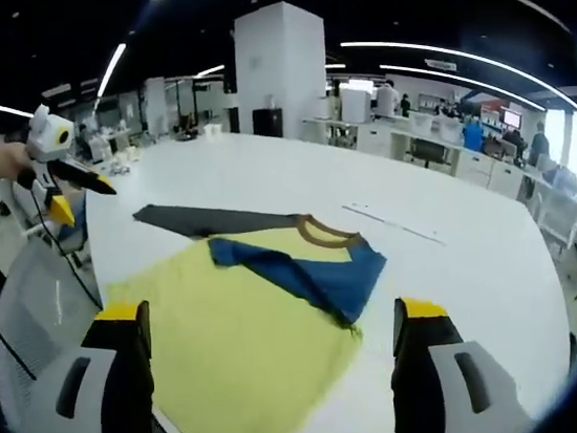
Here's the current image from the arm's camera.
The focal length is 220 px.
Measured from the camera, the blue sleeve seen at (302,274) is 35.4cm away.
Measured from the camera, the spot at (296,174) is 77.6cm away.
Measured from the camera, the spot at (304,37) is 246.4cm away.
